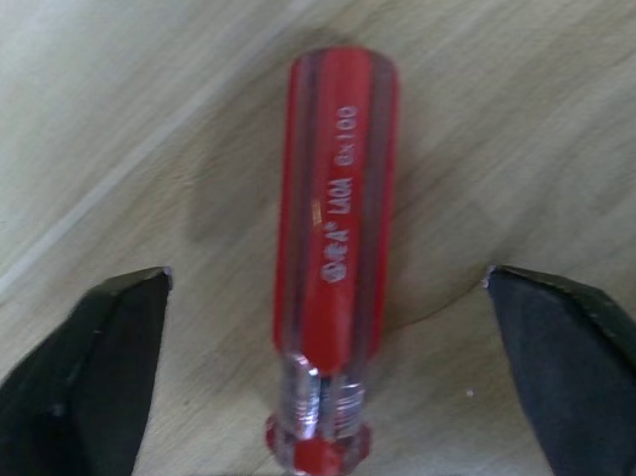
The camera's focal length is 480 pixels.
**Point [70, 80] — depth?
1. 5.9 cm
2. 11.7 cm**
2

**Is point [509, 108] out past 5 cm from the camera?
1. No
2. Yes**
2

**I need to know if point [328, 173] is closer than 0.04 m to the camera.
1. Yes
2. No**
2

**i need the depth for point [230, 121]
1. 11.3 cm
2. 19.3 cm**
1

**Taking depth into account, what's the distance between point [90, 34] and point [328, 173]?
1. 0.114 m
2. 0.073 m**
2

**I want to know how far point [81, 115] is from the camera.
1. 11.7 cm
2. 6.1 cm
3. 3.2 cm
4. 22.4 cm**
1

